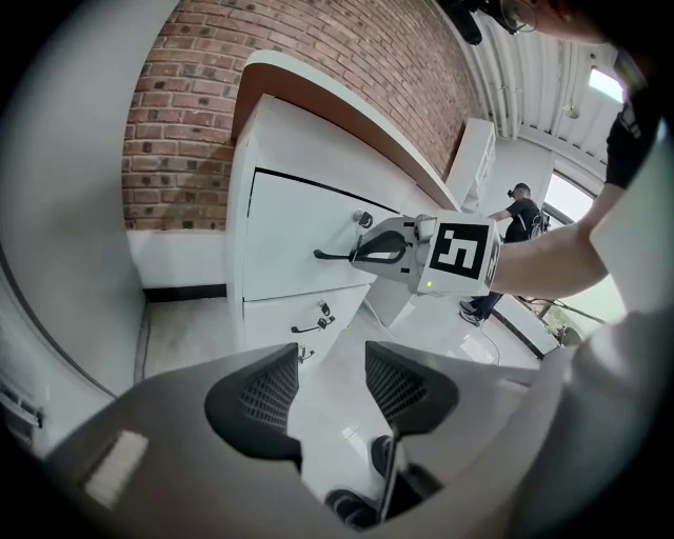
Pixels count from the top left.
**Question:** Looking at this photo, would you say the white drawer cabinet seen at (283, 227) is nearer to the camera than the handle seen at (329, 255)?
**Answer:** Yes

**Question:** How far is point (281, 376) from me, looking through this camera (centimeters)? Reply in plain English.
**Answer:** The range from the camera to point (281, 376) is 7.6 cm.

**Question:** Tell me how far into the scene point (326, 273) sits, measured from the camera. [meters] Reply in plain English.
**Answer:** The camera sees point (326, 273) at a depth of 0.313 m.

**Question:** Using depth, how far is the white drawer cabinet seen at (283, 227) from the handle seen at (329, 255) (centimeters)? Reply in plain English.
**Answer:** The white drawer cabinet seen at (283, 227) and the handle seen at (329, 255) are 9.5 cm apart.

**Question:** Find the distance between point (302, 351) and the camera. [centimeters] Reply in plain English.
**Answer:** In camera coordinates, point (302, 351) has a depth of 42.8 cm.

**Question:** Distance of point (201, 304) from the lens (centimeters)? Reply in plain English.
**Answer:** Point (201, 304) appears at a camera distance of 63.3 cm.

